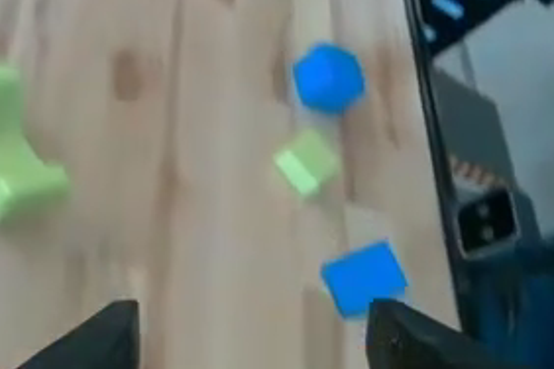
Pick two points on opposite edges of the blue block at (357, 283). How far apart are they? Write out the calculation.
Physical size: about 3.9 cm
Opposite edges: (333, 295), (397, 265)
Apparent size = sqrt((397 - 333)^2 + (295 - 265)^2) = 71 px
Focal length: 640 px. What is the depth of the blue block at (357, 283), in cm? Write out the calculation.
Distance from the camera = focal length * physical size / apparent size = 640 * 3.9 / 71 = 35.2 cm
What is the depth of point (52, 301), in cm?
26.4
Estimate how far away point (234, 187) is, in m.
0.35
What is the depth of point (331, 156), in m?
0.39
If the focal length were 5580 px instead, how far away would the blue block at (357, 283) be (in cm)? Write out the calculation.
Distance from the camera = focal length * physical size / apparent size = 5580 * 3.9 / 71 = 306.5 cm
